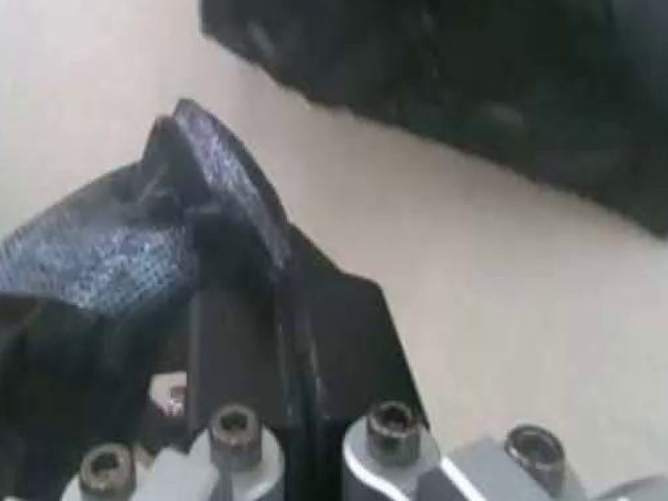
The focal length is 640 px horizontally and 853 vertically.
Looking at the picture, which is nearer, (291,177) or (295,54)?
(295,54)

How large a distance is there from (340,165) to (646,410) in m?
0.21

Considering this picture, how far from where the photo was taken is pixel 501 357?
17.24 inches

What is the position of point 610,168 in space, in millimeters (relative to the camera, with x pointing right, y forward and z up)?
(132, 342, 30)

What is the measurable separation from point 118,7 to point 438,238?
12.11 inches

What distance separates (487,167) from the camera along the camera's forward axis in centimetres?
40.4

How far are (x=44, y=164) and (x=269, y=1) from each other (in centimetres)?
42.2

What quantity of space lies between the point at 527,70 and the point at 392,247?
0.507 feet

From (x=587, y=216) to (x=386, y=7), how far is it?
146mm

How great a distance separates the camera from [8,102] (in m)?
0.67

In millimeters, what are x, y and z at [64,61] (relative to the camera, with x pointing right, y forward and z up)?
(-264, 594, 140)

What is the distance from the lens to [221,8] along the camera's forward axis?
376mm

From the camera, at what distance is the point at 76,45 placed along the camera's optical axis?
57.6cm

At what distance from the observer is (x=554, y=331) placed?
41.3 cm

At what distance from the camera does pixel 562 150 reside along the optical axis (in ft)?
1.11

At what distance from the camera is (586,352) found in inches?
16.03

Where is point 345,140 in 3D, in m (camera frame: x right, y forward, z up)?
(0.006, 0.451, 0.057)

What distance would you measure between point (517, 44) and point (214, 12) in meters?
0.17

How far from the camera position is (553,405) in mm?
429
